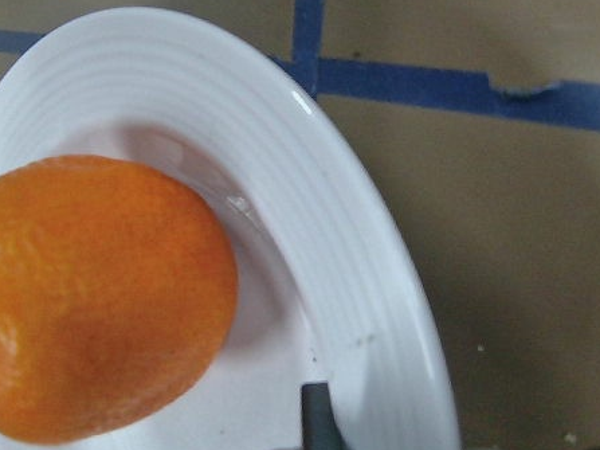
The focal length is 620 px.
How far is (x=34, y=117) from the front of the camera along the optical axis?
0.194 metres

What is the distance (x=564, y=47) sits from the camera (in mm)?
130

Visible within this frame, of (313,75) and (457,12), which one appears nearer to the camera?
(457,12)

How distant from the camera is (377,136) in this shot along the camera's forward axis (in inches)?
6.42

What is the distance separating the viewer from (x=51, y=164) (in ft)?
0.532

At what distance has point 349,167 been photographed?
4.88 inches

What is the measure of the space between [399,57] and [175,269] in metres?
0.077

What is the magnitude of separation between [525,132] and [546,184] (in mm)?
13

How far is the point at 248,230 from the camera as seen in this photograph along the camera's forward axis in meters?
0.167

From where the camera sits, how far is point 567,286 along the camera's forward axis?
0.140 metres

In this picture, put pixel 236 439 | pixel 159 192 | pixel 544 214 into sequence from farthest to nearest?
pixel 236 439, pixel 159 192, pixel 544 214

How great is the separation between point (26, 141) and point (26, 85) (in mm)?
19

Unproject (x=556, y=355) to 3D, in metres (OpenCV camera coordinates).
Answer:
(0.059, 0.030, 0.145)

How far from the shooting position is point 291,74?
0.580ft

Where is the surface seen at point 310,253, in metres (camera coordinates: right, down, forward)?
(0.002, 0.006, 0.136)

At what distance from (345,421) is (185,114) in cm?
8.0

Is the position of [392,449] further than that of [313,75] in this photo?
No

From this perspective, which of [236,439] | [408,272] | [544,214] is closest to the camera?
[408,272]

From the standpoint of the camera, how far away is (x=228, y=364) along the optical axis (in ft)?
0.639

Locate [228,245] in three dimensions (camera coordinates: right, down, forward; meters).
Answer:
(-0.020, 0.005, 0.171)

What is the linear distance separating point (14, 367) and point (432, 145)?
0.111 m

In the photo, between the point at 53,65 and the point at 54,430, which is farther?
the point at 53,65

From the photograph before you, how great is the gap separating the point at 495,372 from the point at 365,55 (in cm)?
8.7
